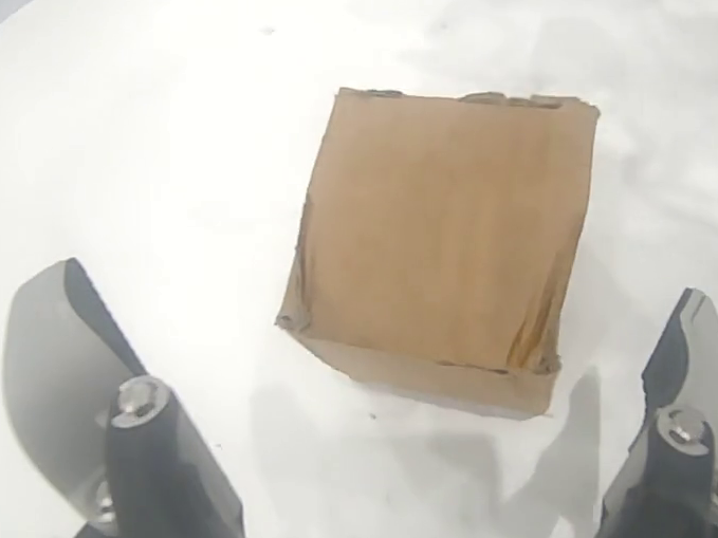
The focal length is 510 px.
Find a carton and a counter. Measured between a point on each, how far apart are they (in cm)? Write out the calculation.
Carton: pixel (443, 237), depth ≈ 13.2 cm
Counter: pixel (30, 153), depth ≈ 29.8 cm
Offset in the image plane ≈ 25.1 cm
Depth offset = 29.8 - 13.2 = 16.6 cm
Straight-line distance = √(offset in the image plane² + depth offset²) = √(25.1² + 16.6²) = 30.1 cm
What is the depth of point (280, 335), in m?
0.224
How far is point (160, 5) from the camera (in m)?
0.329
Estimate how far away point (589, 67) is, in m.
0.250
